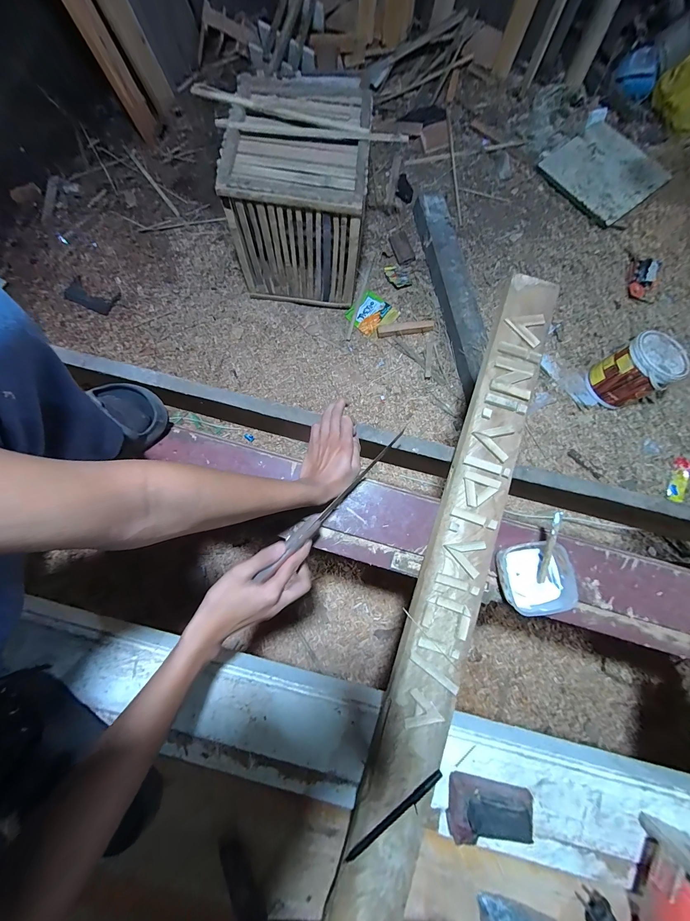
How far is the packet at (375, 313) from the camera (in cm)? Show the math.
Edges: (384, 300), (356, 329)
Real span ~ 15.7 cm
Apparent span = sqrt((384 - 356)**2 + (329 - 300)**2) = 40 px
Focal length ~ 310 px
Depth = focal length * real span / apparent span = 310 * 15.7 / 40 = 121.7 cm
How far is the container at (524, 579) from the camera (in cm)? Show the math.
Edges: (497, 579), (576, 579)
Real span ~ 11.3 cm
Apparent span = 576 - 497 = 79 px
Depth = focal length * real span / apparent span = 310 * 11.3 / 79 = 44.3 cm
